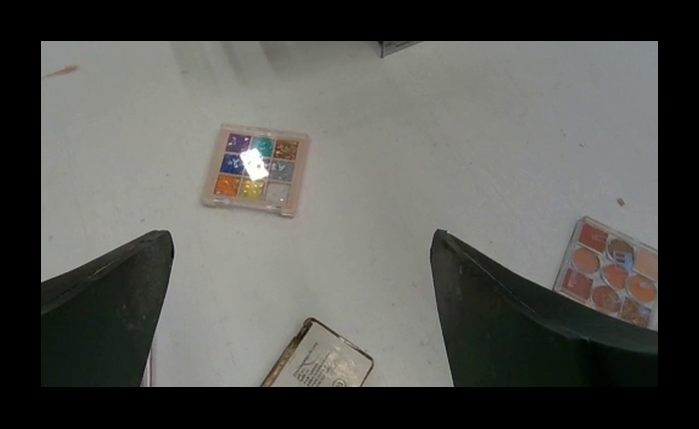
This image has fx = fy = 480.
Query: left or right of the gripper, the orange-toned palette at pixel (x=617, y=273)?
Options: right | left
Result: right
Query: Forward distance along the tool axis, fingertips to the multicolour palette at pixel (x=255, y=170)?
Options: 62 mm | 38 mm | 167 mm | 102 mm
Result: 167 mm
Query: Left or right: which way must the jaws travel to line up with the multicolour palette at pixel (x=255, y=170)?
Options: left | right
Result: left
